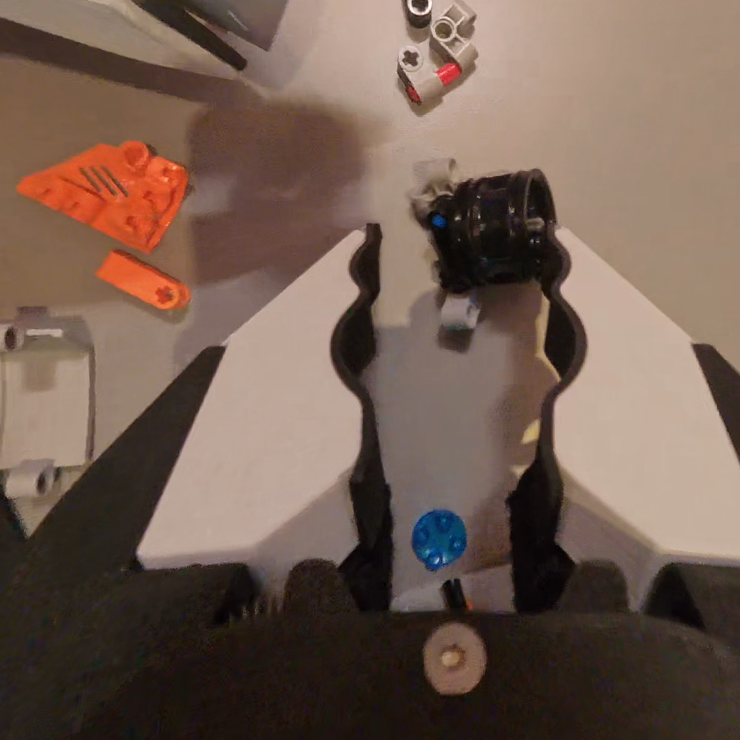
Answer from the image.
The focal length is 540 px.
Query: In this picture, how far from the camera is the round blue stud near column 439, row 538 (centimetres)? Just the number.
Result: 16.7
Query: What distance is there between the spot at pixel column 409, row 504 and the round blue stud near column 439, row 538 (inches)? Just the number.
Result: 0.5
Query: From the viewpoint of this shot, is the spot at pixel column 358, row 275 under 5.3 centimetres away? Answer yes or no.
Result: No
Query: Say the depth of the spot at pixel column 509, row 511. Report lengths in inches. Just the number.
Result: 6.6
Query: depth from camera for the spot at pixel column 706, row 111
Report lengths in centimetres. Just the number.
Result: 14.7
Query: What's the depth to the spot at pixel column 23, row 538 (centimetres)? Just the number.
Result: 17.6
